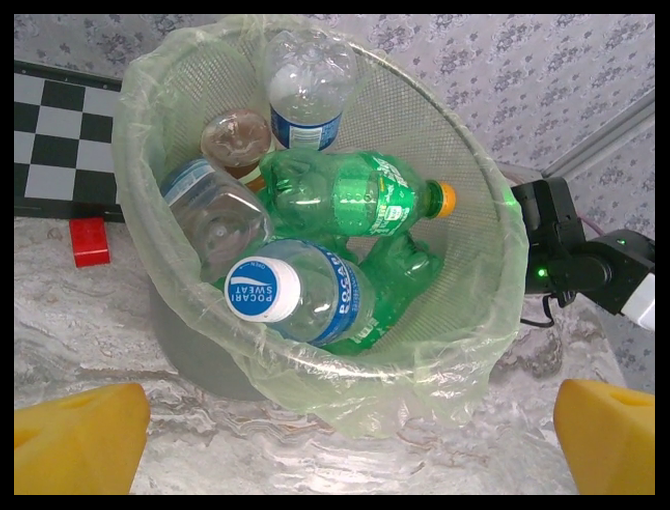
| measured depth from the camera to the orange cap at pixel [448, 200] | 33.1cm. |
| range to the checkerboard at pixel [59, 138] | 44.4cm. |
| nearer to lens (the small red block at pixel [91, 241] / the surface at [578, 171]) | The small red block at pixel [91, 241]. |
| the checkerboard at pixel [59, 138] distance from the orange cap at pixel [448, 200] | 41.6cm. |
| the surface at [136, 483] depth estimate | 37.4cm. |
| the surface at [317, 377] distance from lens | 19.4cm. |
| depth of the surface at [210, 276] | 22.2cm. |
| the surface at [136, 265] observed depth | 45.9cm. |
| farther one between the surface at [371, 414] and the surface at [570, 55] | The surface at [570, 55]. |
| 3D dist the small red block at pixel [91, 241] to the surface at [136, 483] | 24.4cm. |
